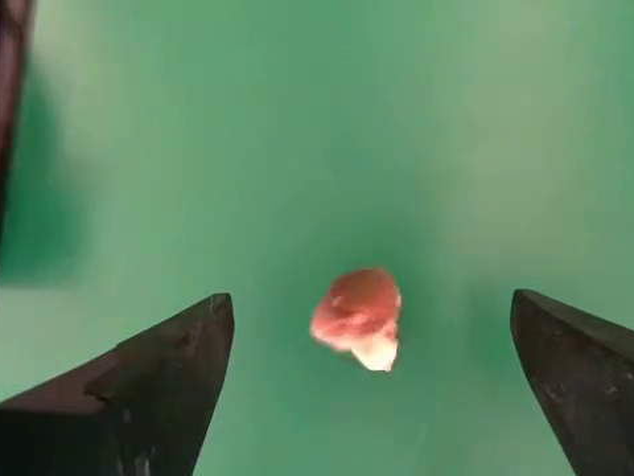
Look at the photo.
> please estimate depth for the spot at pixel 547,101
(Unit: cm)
~15.1 cm
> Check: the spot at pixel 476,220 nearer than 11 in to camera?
Yes
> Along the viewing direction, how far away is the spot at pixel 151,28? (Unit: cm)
~18.4 cm
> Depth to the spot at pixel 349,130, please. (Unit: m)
~0.167 m
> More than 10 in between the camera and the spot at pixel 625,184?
No
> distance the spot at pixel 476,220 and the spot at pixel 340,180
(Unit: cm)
~5.3 cm
